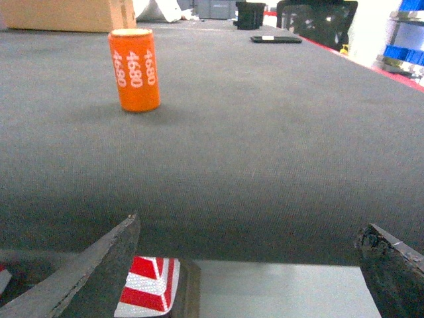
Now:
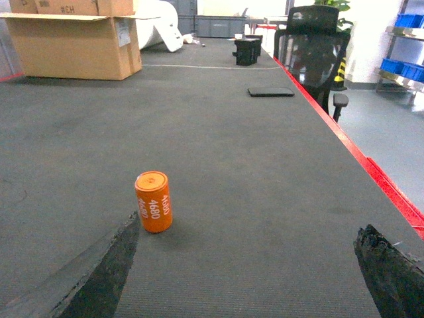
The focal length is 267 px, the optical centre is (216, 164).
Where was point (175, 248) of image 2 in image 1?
[162, 123]
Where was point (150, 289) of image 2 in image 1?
[123, 153]
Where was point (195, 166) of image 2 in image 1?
[192, 75]
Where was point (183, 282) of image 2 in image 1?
[170, 148]
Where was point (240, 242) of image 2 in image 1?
[249, 120]
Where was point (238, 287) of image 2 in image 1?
[249, 152]
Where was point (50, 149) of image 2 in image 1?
[19, 64]
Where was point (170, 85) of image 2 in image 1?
[166, 35]
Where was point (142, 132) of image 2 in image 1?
hidden
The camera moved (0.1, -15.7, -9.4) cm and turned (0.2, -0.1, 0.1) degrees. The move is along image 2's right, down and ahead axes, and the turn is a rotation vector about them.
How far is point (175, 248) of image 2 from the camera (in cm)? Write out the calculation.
Same point in image 1: (162, 123)
Lens distortion: small
Corrected for the turn = (162, 123) rotated by (-0.2, 0.1, -0.1) degrees = (162, 124)
Parallax in y = 124 - 248 = -124 px
Pixels from centre = 124 - 164 = -40 px
Depth = (focal length * move down - pixels from centre * move ahead) / parallax = (267 * (-15.7) - (-40) * (-9.4)) / (-124) = (-4191.9 - 376) / (-124) = -4567.9 / (-124) = 36.8 cm
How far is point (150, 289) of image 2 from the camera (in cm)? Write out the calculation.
Same point in image 1: (123, 153)
Lens distortion: small
Corrected for the turn = (123, 153) rotated by (-0.2, 0.1, -0.1) degrees = (124, 154)
Parallax in y = 154 - 289 = -135 px
Pixels from centre = 154 - 164 = -10 px
Depth = (focal length * move down - pixels from centre * move ahead) / parallax = (267 * (-15.7) - (-10) * (-9.4)) / (-135) = (-4191.9 - 94) / (-135) = -4285.9 / (-135) = 31.7 cm
